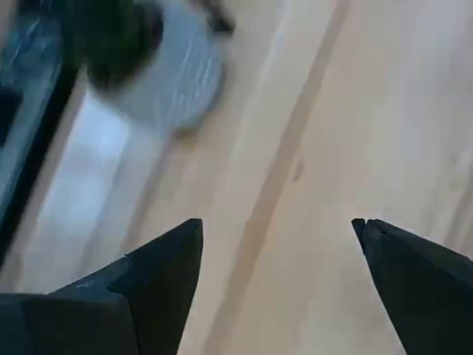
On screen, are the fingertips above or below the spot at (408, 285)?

above

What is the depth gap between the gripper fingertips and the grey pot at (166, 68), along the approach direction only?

0.131 m

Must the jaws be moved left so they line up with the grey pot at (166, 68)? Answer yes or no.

yes

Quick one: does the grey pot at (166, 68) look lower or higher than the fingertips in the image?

higher

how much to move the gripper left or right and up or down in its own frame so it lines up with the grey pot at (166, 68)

left 0.066 m, then up 0.053 m

